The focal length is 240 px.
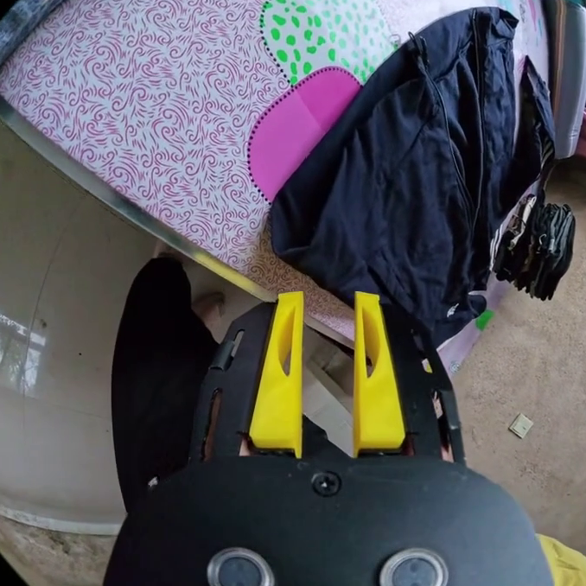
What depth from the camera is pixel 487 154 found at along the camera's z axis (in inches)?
12.42

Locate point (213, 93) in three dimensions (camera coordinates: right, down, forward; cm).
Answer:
(-5.6, -12.4, 12.2)

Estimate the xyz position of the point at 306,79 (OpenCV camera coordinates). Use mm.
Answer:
(2, -161, 144)

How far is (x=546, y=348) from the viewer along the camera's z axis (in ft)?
2.752

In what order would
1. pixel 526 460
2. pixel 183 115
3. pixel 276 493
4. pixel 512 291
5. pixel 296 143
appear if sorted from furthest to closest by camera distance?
pixel 512 291 → pixel 526 460 → pixel 296 143 → pixel 183 115 → pixel 276 493

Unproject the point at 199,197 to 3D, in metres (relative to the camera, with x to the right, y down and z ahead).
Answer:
(-0.065, -0.064, 0.155)

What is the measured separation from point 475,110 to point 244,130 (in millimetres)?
358

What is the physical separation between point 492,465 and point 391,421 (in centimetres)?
155.8

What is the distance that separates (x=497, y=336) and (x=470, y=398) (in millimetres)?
399

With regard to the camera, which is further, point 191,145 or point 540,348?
point 540,348

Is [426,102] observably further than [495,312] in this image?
No

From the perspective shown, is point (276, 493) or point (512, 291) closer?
point (276, 493)

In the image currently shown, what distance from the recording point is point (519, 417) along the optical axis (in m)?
0.828

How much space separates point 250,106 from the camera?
0.138 m

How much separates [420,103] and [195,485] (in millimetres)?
328

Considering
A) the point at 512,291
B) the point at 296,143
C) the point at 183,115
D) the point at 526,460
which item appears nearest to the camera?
the point at 183,115

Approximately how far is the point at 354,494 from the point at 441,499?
21mm

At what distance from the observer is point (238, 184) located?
6.51 inches

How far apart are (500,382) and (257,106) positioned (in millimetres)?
1557

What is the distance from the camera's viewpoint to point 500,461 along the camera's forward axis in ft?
2.604

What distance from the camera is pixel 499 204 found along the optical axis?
1.684ft

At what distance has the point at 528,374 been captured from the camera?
2.856 ft

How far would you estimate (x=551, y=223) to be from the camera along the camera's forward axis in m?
0.626
